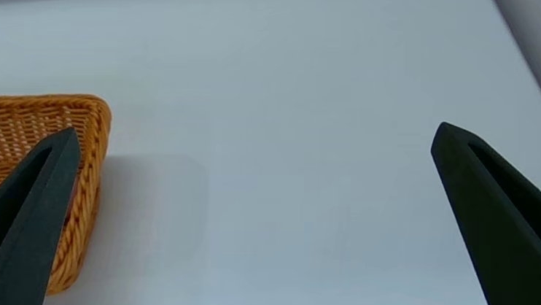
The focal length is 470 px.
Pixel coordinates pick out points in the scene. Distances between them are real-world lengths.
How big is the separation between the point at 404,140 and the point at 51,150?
0.421 m

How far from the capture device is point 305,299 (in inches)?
15.35

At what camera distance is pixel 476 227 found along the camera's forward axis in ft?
0.360

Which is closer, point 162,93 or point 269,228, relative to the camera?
point 269,228

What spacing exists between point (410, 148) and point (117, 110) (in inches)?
12.49

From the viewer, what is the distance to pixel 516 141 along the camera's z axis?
47.9 cm

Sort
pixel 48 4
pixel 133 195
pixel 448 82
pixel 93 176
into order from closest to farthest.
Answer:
pixel 93 176, pixel 133 195, pixel 448 82, pixel 48 4

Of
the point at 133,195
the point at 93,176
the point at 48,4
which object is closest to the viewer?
the point at 93,176

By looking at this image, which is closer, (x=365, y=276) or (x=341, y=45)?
(x=365, y=276)

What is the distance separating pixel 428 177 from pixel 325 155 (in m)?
0.096

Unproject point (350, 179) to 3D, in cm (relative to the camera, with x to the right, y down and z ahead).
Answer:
(7.4, 2.6, 45.8)

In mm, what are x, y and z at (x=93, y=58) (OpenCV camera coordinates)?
(-227, -120, 582)

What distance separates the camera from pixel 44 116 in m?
0.429

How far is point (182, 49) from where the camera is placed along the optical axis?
1.912 feet

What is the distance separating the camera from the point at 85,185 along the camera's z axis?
14.96 inches

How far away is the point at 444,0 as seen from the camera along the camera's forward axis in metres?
0.614

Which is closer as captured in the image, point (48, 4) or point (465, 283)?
point (465, 283)

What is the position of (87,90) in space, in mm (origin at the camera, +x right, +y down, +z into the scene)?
(-222, -76, 548)

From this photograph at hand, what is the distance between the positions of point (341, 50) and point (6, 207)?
1.683 feet

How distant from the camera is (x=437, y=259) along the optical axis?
40.9 centimetres

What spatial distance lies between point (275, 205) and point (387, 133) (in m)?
0.139

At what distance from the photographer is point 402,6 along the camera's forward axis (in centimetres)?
61.1

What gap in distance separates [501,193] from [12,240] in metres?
0.096
